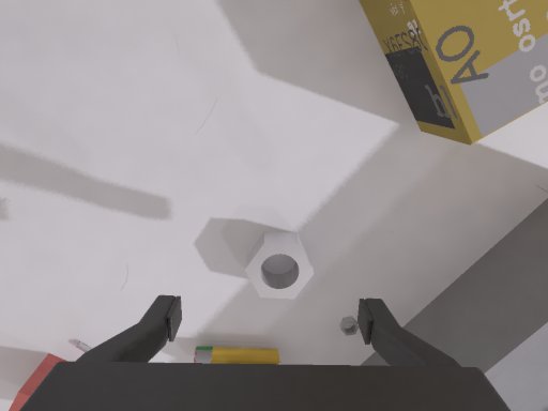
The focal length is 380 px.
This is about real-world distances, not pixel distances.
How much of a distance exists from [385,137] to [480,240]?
8.4cm

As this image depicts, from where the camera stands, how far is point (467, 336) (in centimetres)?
19.6

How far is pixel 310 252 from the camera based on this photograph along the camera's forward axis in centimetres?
22.0

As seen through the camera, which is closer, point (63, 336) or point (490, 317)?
point (490, 317)

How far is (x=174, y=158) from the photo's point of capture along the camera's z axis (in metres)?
0.201

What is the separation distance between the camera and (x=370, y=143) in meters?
0.202

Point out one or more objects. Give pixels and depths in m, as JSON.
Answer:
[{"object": "nut", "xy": [284, 280], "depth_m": 0.215}, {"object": "battery", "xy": [236, 355], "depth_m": 0.226}]

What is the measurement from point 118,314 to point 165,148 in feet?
0.343

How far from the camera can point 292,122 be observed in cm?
19.7

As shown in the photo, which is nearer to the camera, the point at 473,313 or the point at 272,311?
the point at 473,313

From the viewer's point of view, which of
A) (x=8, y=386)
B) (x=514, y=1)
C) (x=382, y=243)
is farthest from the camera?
(x=8, y=386)

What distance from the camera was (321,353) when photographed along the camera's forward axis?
0.241 metres

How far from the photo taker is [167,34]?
0.183 metres

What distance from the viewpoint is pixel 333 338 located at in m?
0.238

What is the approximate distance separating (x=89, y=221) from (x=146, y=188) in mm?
37

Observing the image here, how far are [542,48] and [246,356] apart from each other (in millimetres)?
205

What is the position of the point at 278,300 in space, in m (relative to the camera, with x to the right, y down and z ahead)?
(0.003, 0.056, 0.228)

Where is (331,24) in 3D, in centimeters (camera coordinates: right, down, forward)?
(2.7, -8.7, 18.4)
